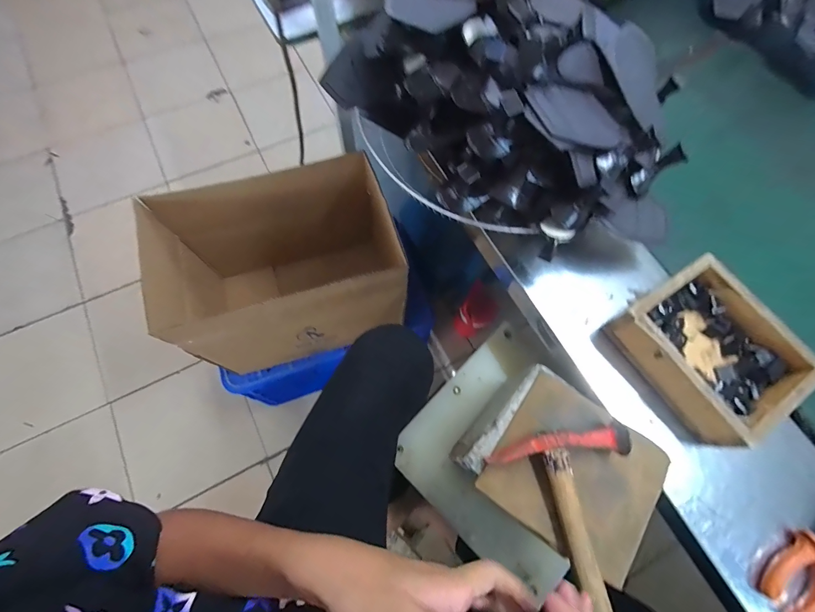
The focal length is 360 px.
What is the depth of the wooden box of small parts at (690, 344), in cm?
44.5
